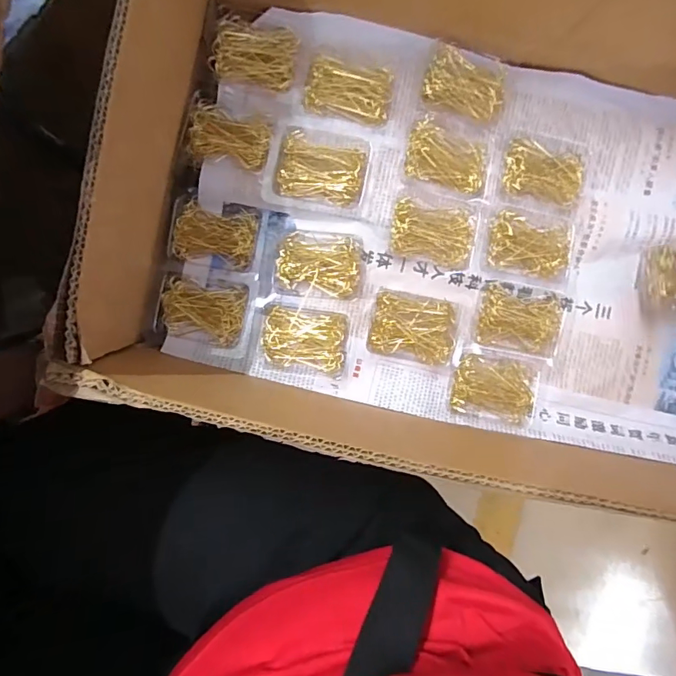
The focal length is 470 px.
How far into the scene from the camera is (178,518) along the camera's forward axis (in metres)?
0.371

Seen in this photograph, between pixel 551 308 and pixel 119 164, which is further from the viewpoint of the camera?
pixel 551 308

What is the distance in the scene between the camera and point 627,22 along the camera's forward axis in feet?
1.224

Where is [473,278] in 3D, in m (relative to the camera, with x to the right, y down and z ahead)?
(0.120, -0.054, 0.432)

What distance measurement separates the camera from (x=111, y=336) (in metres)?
0.314

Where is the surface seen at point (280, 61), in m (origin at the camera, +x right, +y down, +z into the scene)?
(-0.049, -0.229, 0.385)

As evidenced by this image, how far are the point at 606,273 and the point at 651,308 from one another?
52 mm

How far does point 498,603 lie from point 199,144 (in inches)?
16.60

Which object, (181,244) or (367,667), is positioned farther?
(181,244)

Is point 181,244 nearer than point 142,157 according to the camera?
No

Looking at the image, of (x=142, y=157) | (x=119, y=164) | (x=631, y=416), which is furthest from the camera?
(x=631, y=416)

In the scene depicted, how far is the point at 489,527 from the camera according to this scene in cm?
110.1

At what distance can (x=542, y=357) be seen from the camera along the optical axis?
441 millimetres

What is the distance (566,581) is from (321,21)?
3.988 feet

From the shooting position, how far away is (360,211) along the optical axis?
410 mm

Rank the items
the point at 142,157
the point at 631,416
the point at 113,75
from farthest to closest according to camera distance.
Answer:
the point at 631,416
the point at 142,157
the point at 113,75

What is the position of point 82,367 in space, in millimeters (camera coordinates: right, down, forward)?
(-146, 17, 255)

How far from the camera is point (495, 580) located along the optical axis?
1.173 feet

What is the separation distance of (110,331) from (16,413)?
0.077 m

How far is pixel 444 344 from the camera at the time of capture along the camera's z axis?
0.411 metres

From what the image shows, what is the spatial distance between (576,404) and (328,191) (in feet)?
0.983

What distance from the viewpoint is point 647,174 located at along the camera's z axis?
44.4cm

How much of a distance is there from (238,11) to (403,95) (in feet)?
0.514
